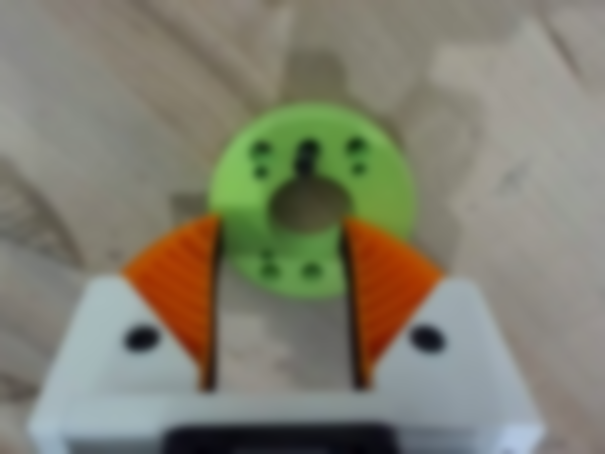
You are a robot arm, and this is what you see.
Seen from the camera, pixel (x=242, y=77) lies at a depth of 190 mm.
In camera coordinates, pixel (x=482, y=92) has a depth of 195 mm.
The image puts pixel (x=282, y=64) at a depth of 189 mm.
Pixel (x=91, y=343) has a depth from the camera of 134 mm.
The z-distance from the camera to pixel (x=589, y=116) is 201 mm.
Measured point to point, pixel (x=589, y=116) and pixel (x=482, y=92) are 47 mm apart.
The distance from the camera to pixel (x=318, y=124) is 183 mm.
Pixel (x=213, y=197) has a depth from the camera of 191 mm.
